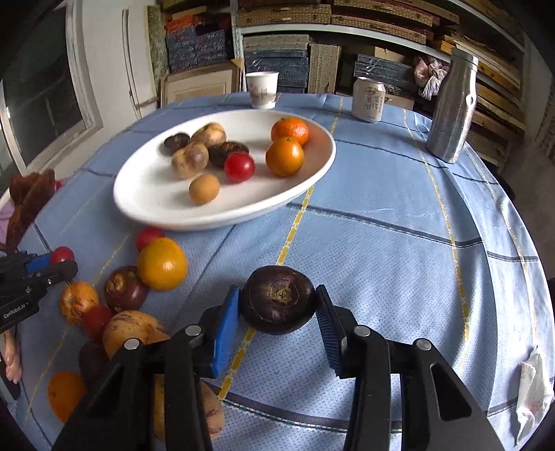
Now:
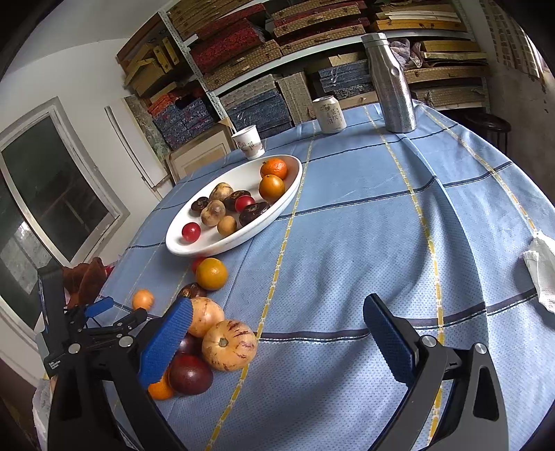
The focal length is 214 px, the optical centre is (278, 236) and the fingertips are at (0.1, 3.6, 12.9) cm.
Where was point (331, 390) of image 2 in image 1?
out of view
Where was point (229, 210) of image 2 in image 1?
[212, 164]
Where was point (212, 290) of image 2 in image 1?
[158, 289]
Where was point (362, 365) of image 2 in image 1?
out of view
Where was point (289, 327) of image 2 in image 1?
[273, 398]
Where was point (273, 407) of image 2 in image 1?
out of view
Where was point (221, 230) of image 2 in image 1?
[193, 194]
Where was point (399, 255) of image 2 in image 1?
[432, 330]
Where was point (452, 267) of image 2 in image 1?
[476, 366]
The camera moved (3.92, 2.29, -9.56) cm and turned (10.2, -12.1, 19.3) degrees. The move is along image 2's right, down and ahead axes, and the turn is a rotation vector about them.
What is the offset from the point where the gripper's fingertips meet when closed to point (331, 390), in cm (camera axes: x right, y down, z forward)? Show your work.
Same point in image 1: out of view, so can't triangulate
Depth by eye ≈ 11.2 cm
Right of the camera ≈ 3.5 cm
Down from the camera ≈ 10.2 cm
From the fingertips = (right, down, depth) - fingertips = (3.5, 10.2, 11.2) - (0.1, 3.6, 12.9) = (3.4, 6.6, -1.7) cm
Is that point where the fingertips would close? no
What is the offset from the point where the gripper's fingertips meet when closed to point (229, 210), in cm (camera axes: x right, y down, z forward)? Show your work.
Same point in image 1: (212, 164)
Lens distortion: too large to triangulate
Depth by eye ≈ 34.9 cm
Right of the camera ≈ -8.3 cm
Down from the camera ≈ -4.3 cm
From the fingertips = (right, down, depth) - fingertips = (-8.3, -4.3, 34.9) - (0.1, 3.6, 12.9) = (-8.4, -7.9, 22.0) cm
Is that point where the fingertips would close? no
